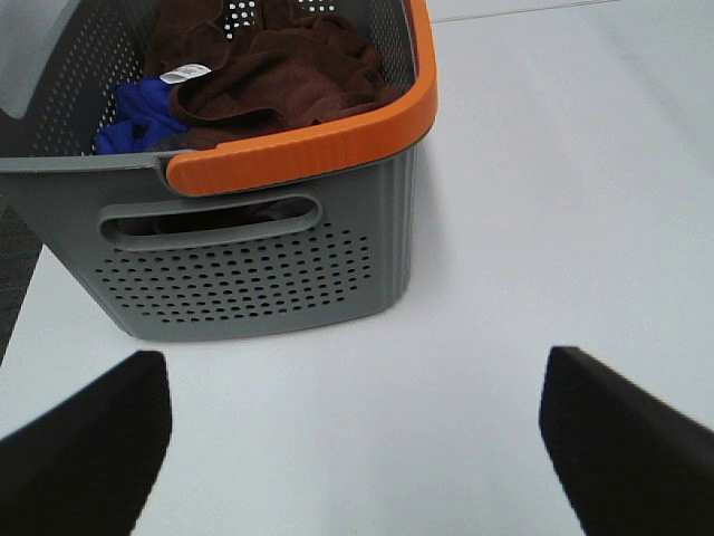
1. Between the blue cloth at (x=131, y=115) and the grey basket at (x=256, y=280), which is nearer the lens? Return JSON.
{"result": "grey basket"}
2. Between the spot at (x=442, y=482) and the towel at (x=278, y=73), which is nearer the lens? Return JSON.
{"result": "spot at (x=442, y=482)"}
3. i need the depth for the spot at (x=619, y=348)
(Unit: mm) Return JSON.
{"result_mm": 391}
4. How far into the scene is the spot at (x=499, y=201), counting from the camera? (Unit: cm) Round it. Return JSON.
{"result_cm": 49}
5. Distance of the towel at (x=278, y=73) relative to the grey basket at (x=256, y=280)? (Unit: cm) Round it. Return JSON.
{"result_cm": 20}
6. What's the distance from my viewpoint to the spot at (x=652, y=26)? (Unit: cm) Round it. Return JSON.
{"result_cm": 65}
